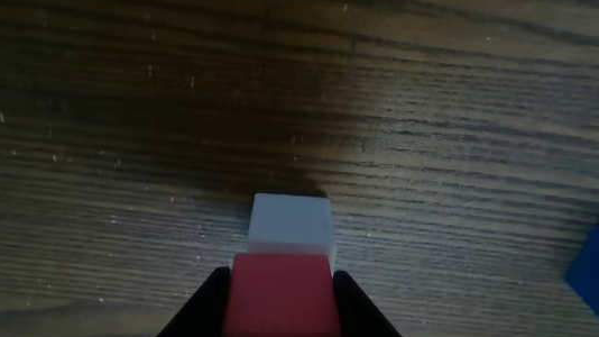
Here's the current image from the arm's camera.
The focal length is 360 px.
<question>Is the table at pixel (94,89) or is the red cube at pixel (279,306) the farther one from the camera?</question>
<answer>table</answer>
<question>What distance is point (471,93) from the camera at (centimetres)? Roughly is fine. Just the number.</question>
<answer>11</answer>
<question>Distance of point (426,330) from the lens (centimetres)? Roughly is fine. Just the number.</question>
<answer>16</answer>
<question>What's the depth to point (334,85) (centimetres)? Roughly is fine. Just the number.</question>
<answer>11</answer>
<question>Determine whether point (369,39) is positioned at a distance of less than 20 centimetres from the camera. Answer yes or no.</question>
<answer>Yes.</answer>
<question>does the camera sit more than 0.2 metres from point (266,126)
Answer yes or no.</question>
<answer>No.</answer>
